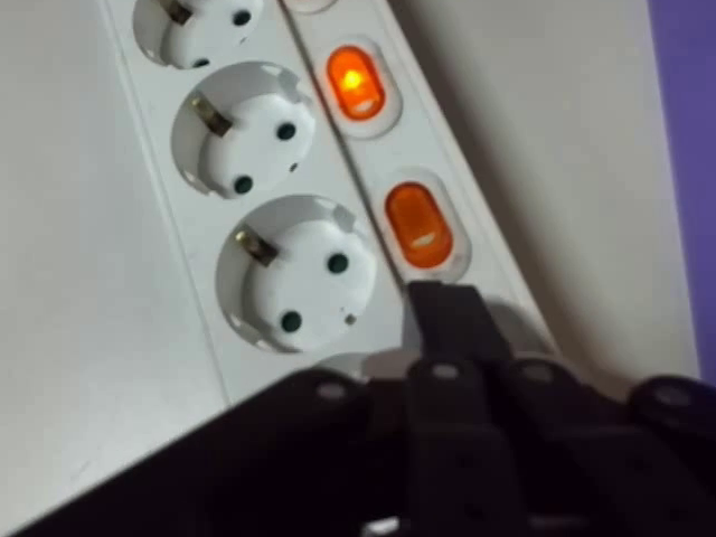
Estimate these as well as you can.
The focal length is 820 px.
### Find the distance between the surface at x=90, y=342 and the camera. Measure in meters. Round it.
0.24m

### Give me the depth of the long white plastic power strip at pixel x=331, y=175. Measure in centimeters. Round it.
19cm

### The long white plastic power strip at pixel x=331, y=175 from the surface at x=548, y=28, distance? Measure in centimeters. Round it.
9cm

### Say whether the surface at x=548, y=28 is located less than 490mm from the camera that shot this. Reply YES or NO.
YES

